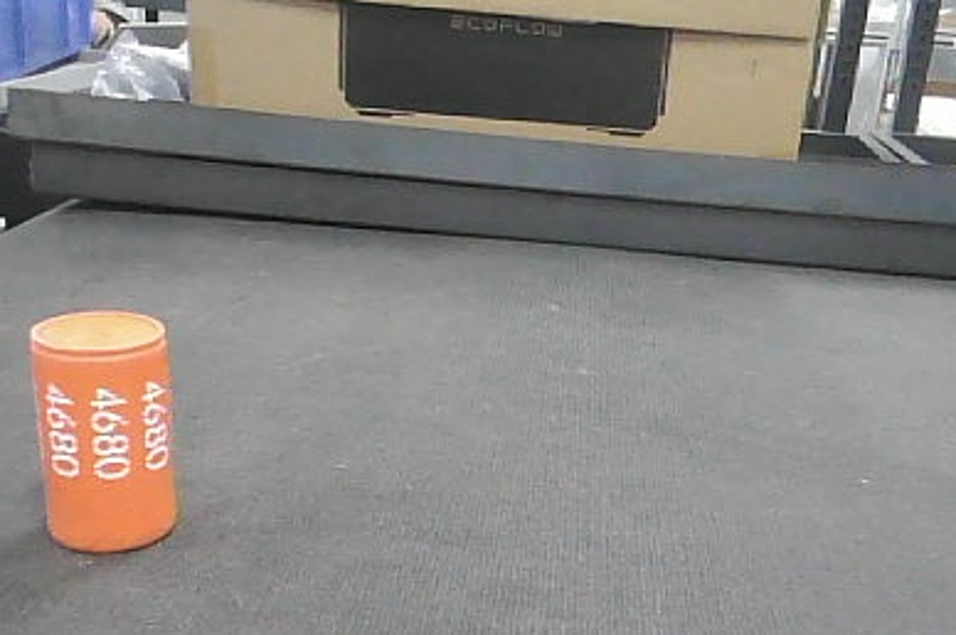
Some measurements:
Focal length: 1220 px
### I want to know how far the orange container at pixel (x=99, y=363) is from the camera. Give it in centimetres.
42.0 centimetres

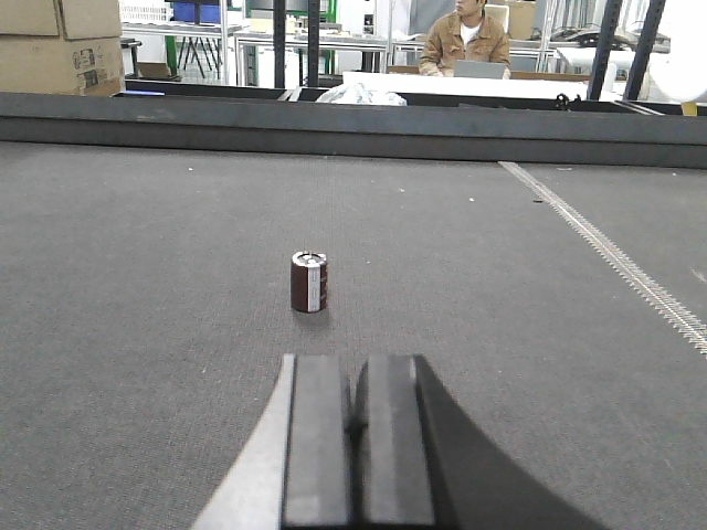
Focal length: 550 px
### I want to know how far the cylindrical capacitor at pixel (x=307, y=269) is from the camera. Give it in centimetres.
41.7 centimetres

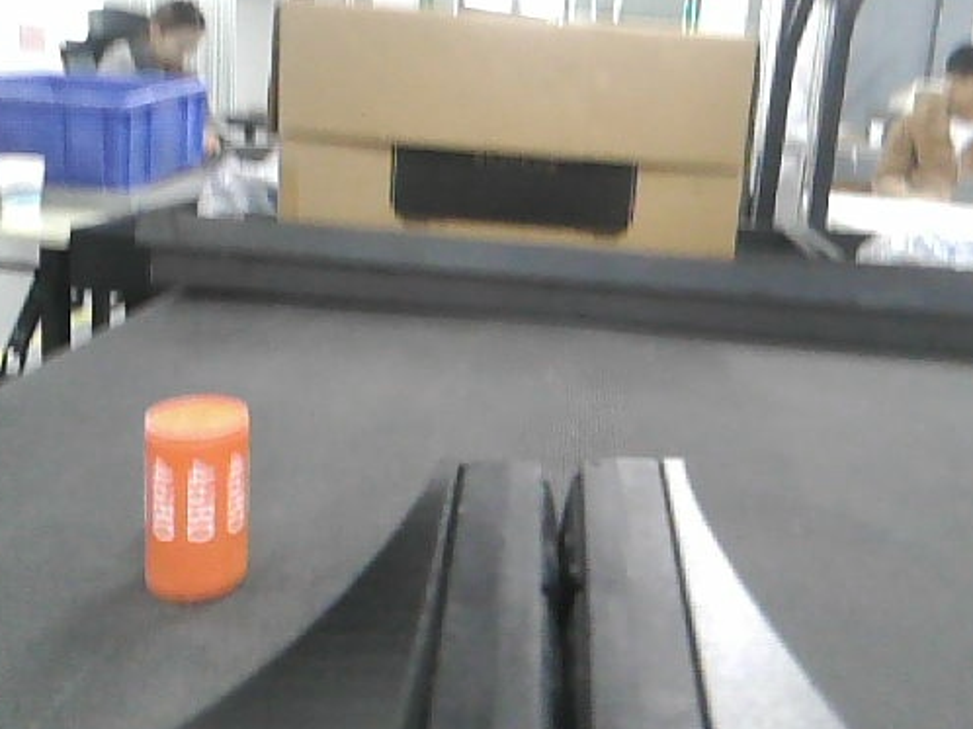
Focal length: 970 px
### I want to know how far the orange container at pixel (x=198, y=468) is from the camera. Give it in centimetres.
42.8 centimetres

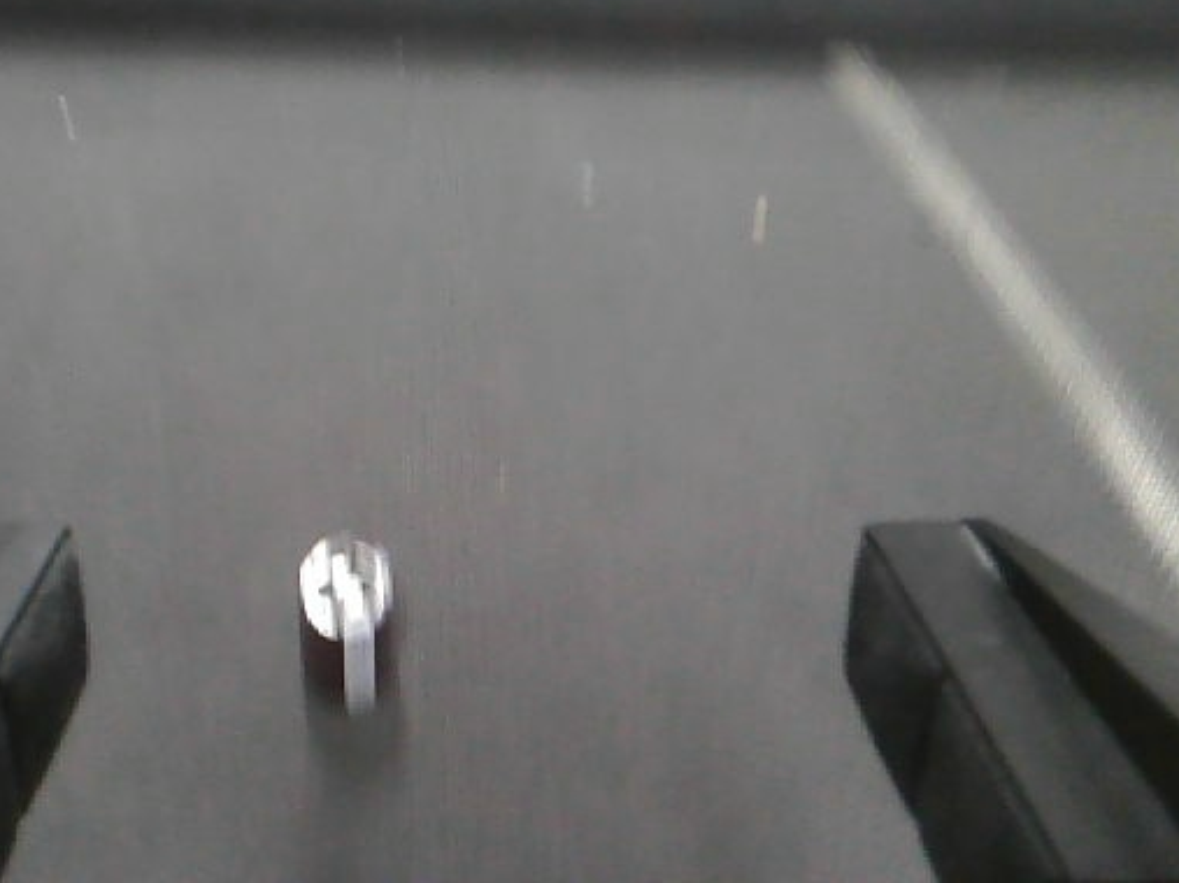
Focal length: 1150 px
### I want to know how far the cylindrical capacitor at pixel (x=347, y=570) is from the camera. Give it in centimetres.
36.0 centimetres

